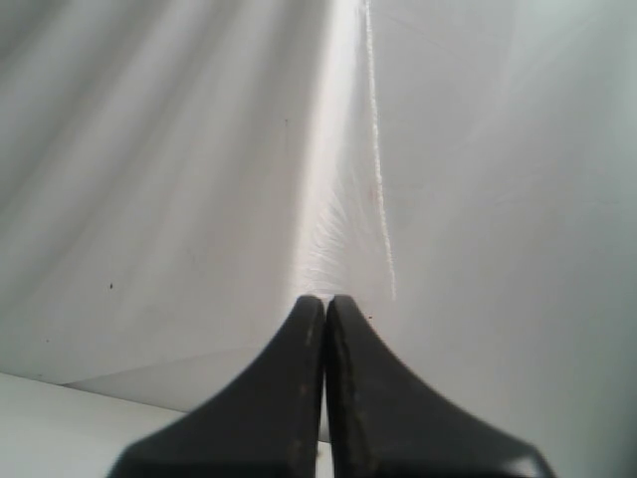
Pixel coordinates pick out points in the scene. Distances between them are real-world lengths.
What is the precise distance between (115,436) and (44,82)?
0.487 metres

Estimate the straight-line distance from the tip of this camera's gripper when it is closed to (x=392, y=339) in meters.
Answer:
0.542

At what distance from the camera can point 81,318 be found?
727 mm

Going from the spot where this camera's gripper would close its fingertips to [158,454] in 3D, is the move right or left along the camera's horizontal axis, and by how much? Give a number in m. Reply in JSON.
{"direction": "left", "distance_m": 0.019}

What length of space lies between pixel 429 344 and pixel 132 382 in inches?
17.33

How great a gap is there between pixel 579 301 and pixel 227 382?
47.3 cm

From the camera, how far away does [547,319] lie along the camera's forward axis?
1.956 ft

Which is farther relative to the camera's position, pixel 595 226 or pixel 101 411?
pixel 101 411

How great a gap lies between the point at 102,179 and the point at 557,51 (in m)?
0.585

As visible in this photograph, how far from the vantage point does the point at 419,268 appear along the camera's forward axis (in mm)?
610

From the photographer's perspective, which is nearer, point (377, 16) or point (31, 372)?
point (377, 16)

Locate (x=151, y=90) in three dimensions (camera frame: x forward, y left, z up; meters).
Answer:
(0.635, 0.213, 0.166)

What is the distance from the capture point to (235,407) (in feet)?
0.222

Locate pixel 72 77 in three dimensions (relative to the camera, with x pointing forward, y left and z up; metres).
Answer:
(0.653, 0.323, 0.187)

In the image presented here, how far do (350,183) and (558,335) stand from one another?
1.023 feet

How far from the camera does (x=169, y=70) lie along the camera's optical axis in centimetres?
62.5

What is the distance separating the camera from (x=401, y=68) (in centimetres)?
56.1

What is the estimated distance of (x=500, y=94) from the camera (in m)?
0.551

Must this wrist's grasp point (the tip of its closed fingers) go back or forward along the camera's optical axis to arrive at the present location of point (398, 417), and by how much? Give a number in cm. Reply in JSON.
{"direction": "back", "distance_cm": 5.5}

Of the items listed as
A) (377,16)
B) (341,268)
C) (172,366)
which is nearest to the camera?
(377,16)

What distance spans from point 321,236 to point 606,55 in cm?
37.1

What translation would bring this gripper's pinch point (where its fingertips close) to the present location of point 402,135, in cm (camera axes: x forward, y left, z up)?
(45.7, -9.9, 13.1)

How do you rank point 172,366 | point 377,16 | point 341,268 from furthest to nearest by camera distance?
point 172,366, point 341,268, point 377,16

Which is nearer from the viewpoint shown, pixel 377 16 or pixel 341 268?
pixel 377 16

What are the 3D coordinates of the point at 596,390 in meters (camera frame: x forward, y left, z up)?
(0.613, -0.345, -0.213)

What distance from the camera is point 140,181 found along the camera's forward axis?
2.182 feet

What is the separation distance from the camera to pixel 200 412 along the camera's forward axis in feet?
0.213
